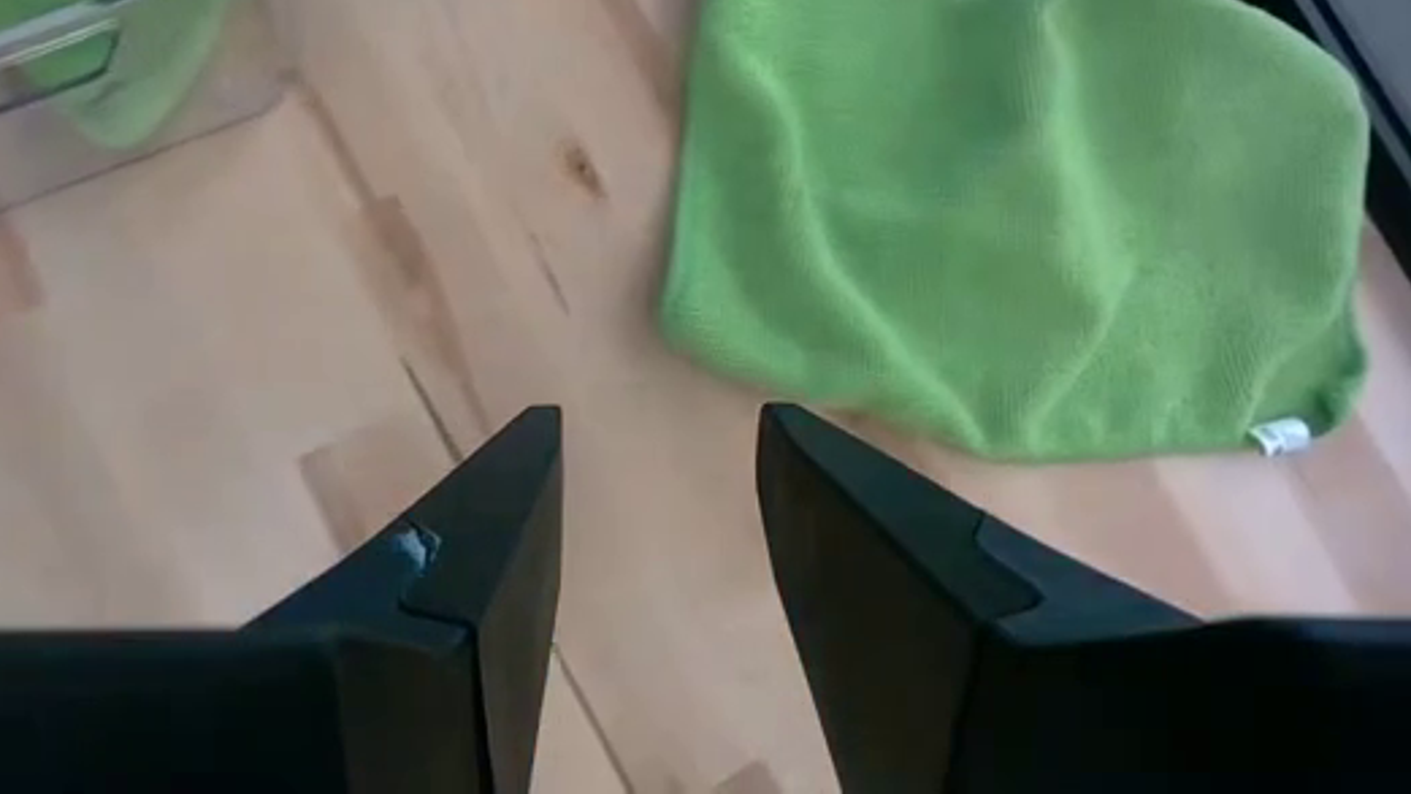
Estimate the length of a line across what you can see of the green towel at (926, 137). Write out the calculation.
Physical size ~ 25.0 cm
Edge pixels: (686, 135), (1365, 143)
Size in the image = sqrt((1365 - 686)**2 + (143 - 135)**2) = 679 px
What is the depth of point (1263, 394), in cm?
32.2
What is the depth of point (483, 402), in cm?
29.0
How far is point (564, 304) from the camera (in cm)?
29.9
